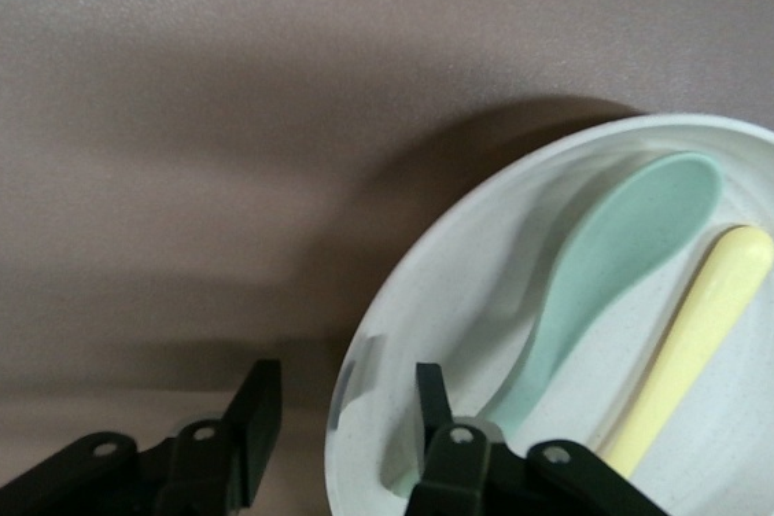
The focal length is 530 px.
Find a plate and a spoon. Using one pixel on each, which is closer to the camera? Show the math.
Plate: at (730, 459), depth ≈ 21.7 cm
Spoon: at (737, 265), depth ≈ 18.6 cm
Compare the depths: 18.6 < 21.7
Closer to the camera: spoon
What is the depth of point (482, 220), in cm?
16.5
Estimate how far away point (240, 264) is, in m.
0.157
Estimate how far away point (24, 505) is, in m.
0.094
